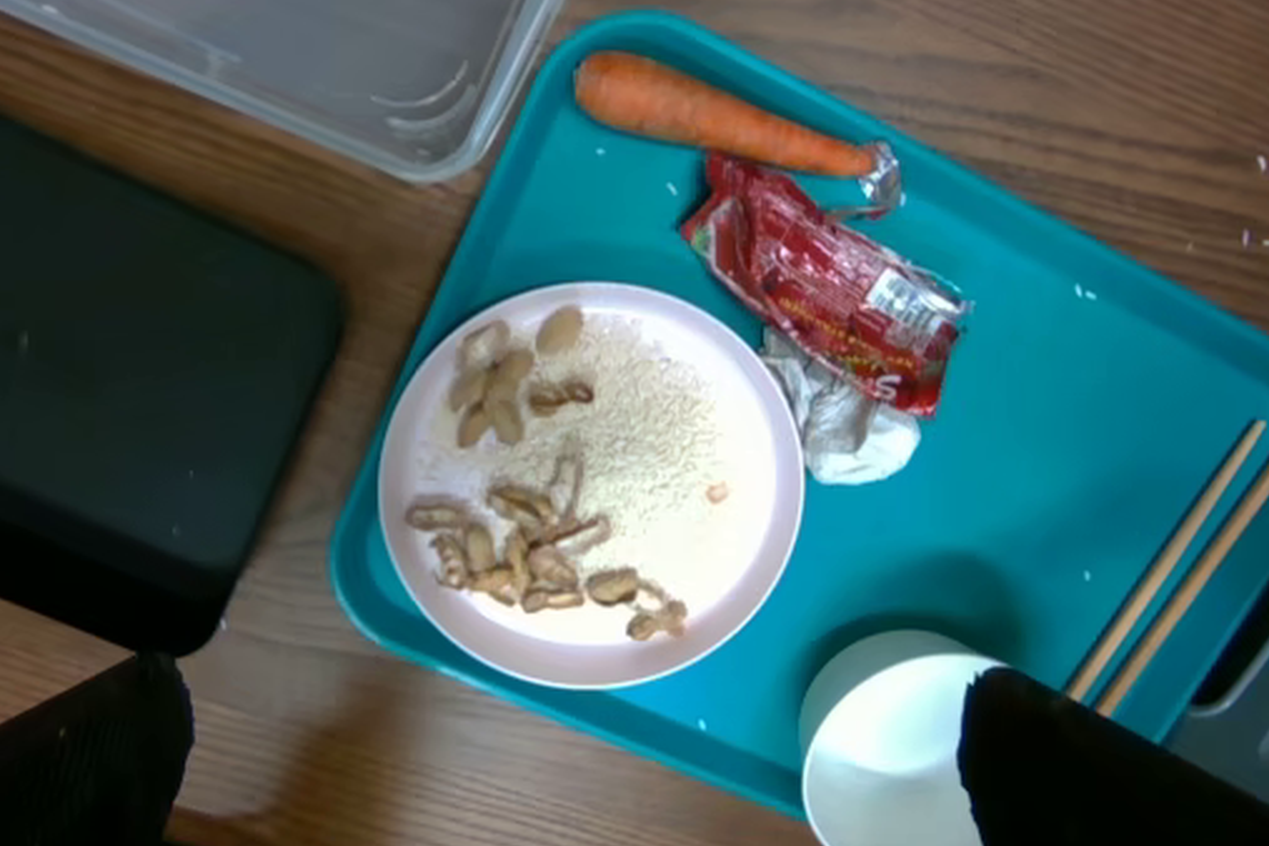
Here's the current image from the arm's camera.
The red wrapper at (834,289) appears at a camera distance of 35 cm.
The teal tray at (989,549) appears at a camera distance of 39 cm.
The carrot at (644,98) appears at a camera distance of 32 cm.
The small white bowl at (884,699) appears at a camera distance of 40 cm.
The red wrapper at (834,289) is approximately 5 cm in width.
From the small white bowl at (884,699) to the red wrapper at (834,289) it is 21 cm.
